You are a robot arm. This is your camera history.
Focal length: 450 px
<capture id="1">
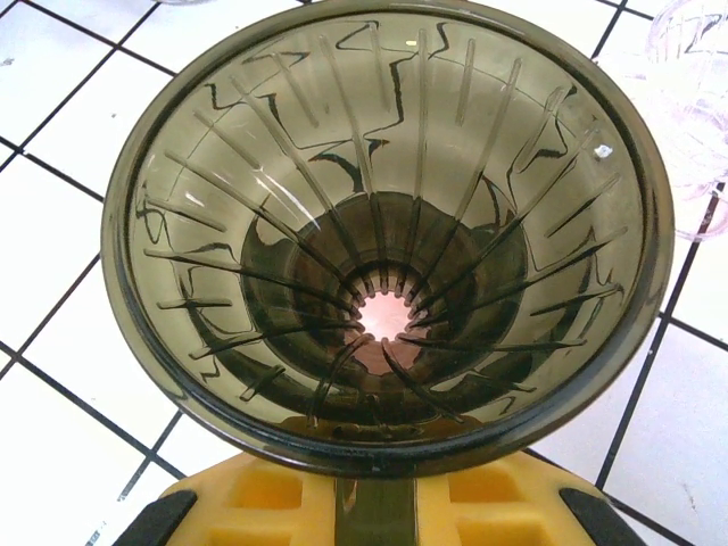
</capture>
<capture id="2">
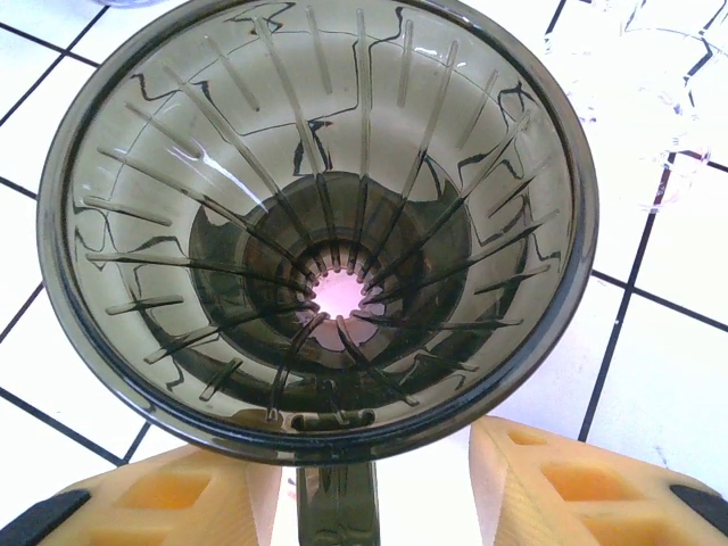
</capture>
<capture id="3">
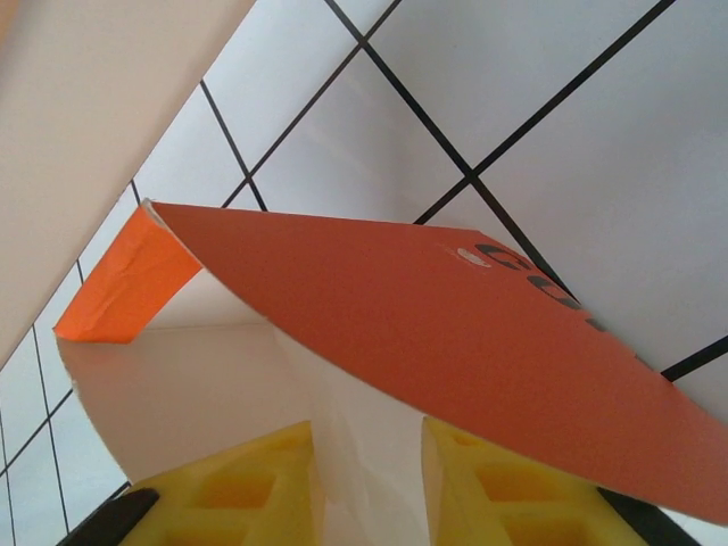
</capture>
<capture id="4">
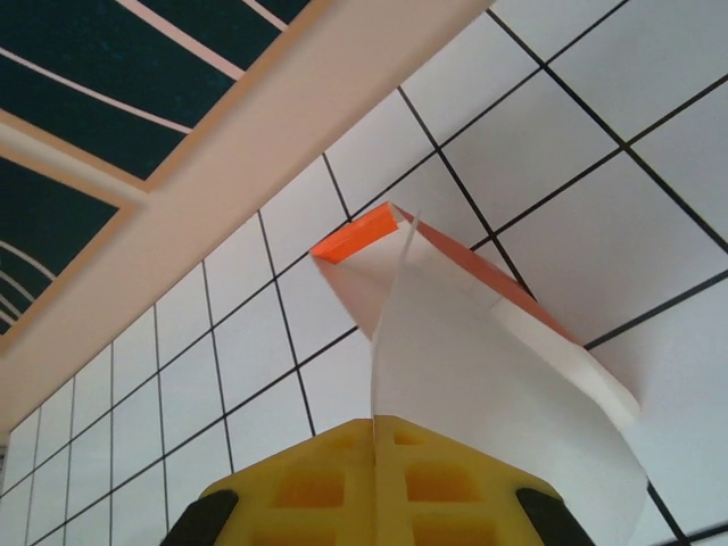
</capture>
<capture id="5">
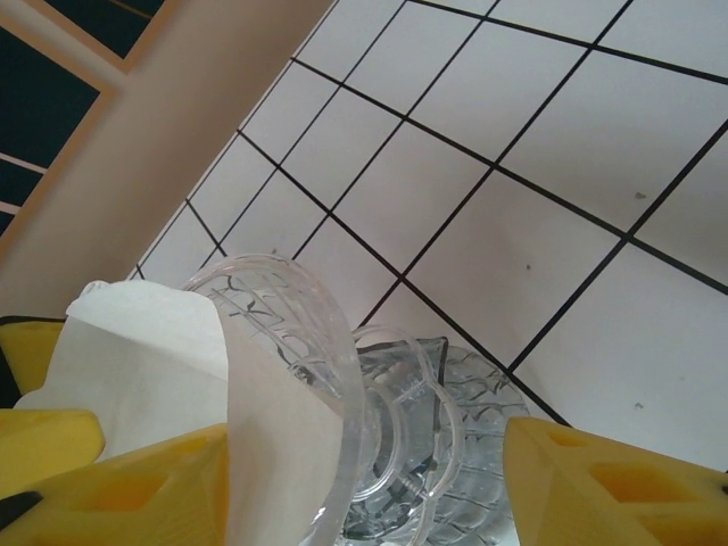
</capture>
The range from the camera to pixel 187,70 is 0.508 meters.
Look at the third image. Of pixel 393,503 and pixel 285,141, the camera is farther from pixel 285,141.
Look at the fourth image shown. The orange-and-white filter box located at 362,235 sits 0.222 meters from the camera.
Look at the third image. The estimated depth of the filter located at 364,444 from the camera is 0.198 meters.
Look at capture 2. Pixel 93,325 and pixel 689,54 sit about 0.384 meters from each other.
